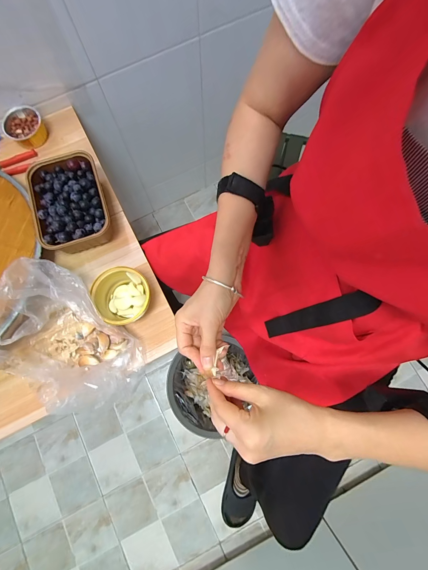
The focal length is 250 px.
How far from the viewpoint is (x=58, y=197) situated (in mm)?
453

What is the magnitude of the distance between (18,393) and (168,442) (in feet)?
1.997

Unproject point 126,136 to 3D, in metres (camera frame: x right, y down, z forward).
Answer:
(-0.245, -0.411, 0.709)

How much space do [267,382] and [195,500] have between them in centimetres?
59.4

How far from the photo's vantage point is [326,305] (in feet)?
1.124

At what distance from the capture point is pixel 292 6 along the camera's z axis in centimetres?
20.8

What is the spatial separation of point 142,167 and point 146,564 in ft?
4.311

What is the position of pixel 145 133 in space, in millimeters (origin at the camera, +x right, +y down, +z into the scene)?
(-197, -430, 733)

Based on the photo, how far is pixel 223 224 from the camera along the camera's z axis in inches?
11.91

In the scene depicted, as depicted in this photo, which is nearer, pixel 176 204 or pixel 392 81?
pixel 392 81

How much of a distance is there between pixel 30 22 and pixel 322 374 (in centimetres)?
76.2

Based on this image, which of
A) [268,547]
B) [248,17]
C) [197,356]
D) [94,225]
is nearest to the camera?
[197,356]

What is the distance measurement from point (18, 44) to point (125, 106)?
23.1 cm

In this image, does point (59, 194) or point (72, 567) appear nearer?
point (59, 194)

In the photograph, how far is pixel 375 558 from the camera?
0.545 meters

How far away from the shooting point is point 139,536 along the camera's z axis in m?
0.813

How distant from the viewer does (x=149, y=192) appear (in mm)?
964

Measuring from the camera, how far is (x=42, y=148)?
0.533 m

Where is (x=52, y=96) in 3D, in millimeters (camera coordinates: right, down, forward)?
(-335, -387, 526)

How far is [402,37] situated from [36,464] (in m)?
1.306

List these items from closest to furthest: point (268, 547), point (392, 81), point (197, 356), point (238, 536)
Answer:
1. point (392, 81)
2. point (197, 356)
3. point (268, 547)
4. point (238, 536)

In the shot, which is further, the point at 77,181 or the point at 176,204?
the point at 176,204

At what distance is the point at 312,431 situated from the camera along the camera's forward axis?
228 mm
